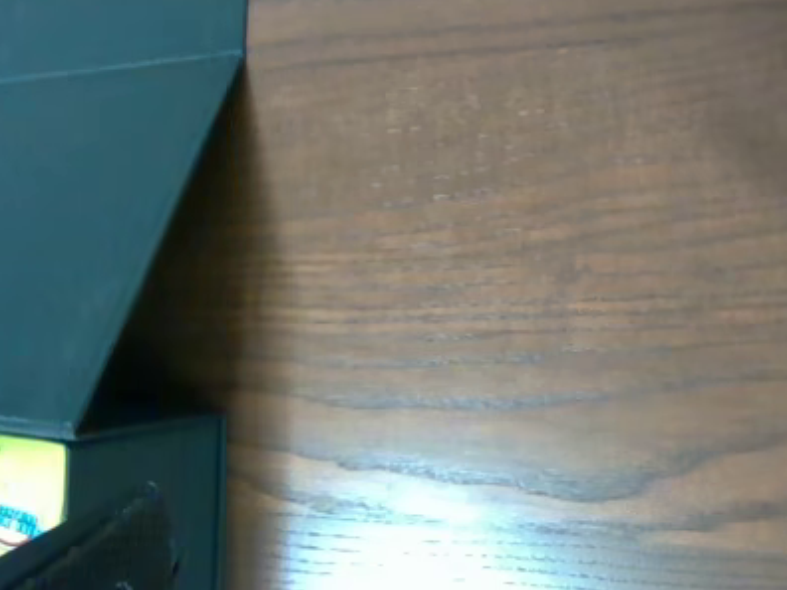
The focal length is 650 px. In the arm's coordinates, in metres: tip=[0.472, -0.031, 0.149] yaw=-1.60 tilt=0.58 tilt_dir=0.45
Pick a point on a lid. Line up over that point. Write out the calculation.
Lid: pixel (10, 213)
Where the gripper would land: (594, 421)
Offset right in the image ≈ -0.254 m
Offset up in the image ≈ 0.085 m
Image right, in the arm's axes = (cos(yaw), sin(yaw)) = (cos(-1.60), sin(-1.60)) = (-0.029, -1.000)
Image up, in the arm's axes = (-sin(yaw), cos(yaw)) = (1.000, -0.029)
Move = offset right × image right + offset up × image up = -0.254 × (-0.029, -1.000) + 0.085 × (1.000, -0.029) = (0.092, 0.252) m
Target = tip + move = (0.472, -0.031) + (0.092, 0.252) = (0.564, 0.221) m
Length of the move = √(0.092² + 0.252²) = 0.268 m
Lined up already (within 0.02 m)? 0.268 ≥ 0.02, so no
